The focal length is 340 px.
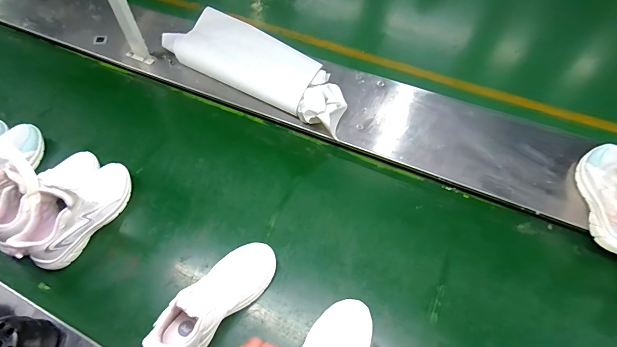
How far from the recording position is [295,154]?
771 millimetres

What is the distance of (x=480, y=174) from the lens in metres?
0.737

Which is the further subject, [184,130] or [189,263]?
[184,130]

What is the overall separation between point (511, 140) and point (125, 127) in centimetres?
90.8

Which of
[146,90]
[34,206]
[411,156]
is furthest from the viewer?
[146,90]

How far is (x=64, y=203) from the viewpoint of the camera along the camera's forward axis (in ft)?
1.877

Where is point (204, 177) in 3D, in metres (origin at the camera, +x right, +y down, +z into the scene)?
(-0.233, 0.010, 0.725)

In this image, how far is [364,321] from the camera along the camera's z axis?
570mm

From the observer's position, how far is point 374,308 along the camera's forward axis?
2.022ft

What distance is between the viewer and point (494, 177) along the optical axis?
73.5cm

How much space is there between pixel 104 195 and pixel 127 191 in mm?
49

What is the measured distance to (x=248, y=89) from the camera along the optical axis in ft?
2.712

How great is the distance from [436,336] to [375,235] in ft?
0.651

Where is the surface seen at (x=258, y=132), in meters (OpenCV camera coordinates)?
(-0.124, -0.100, 0.801)

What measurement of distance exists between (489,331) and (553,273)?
7.43 inches

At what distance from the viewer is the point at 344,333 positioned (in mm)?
548

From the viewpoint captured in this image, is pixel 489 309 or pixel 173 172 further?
pixel 173 172

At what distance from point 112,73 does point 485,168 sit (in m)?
0.986

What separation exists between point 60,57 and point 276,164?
785 millimetres

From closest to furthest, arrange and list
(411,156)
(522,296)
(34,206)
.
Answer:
(34,206) → (522,296) → (411,156)

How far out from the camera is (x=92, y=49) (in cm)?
91.3

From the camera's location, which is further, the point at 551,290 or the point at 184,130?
the point at 184,130

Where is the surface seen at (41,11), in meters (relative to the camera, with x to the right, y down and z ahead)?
(-0.761, -0.463, 0.898)
